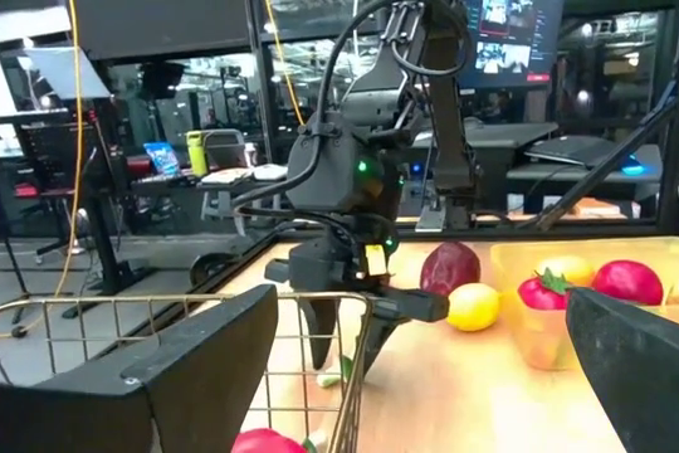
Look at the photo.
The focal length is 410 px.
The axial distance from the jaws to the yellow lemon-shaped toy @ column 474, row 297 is 302 mm.
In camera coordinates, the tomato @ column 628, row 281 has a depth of 414 mm.
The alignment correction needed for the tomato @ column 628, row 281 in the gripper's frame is 233 mm to the right and 135 mm down.
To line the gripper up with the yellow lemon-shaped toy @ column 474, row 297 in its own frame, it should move 83 mm to the right and 168 mm down.
